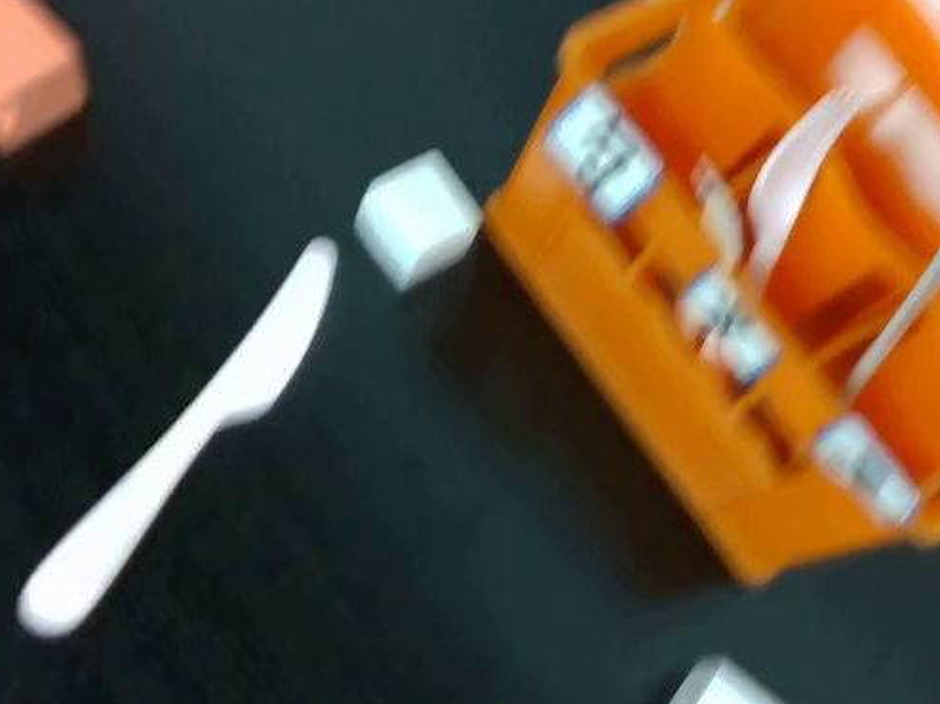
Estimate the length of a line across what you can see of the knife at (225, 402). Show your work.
True span ≈ 17.1 cm
Endpoints: (30, 633), (336, 271)
Span in the image = √((336 - 30)² + (633 - 271)²) = 474 px
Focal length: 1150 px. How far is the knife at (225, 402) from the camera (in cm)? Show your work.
Depth = focal length × true span / span in the image = 1150 × 17.1 / 474 = 41.5 cm
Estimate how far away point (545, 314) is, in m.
0.481
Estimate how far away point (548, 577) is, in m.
0.454
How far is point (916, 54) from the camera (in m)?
0.457
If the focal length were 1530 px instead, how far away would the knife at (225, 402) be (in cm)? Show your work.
Depth = focal length × true span / span in the image = 1530 × 17.1 / 474 = 55.2 cm
